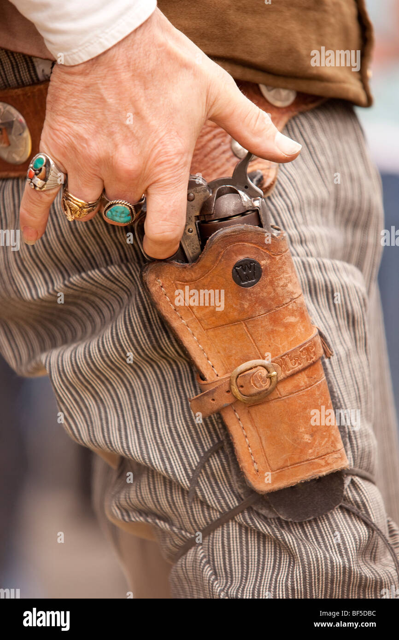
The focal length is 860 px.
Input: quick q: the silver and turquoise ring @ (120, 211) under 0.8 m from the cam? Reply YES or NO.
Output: YES
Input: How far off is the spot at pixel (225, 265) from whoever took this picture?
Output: 0.483 m
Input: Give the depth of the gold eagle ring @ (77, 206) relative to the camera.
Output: 0.480 m
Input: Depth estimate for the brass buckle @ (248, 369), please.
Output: 0.490 m
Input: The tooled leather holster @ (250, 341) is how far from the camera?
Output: 0.494 m
